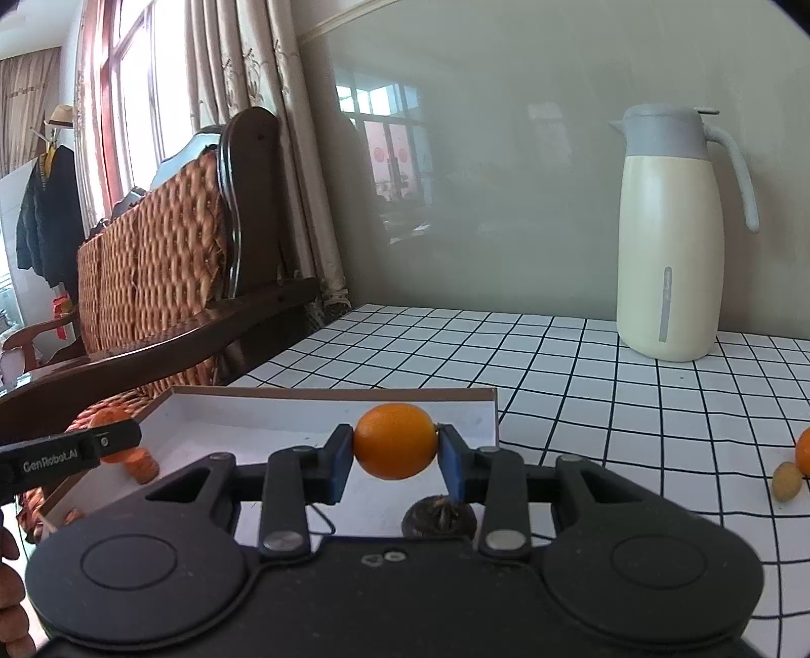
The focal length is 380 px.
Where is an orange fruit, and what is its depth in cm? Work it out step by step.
Pixel: (395, 435)
Endpoints: (395, 403), (395, 479)
Span in the image = 479 - 403 = 76 px
Physical span ≈ 2.8 cm
Distance from the camera = focal length * physical span / span in the image = 380 * 2.8 / 76 = 14.0 cm
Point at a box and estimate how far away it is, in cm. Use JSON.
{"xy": [190, 423], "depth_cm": 35.8}
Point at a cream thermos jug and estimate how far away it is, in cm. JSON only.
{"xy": [671, 213], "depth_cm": 28.2}
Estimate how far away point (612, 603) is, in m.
0.04
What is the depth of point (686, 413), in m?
0.26
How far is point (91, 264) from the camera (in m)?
1.18
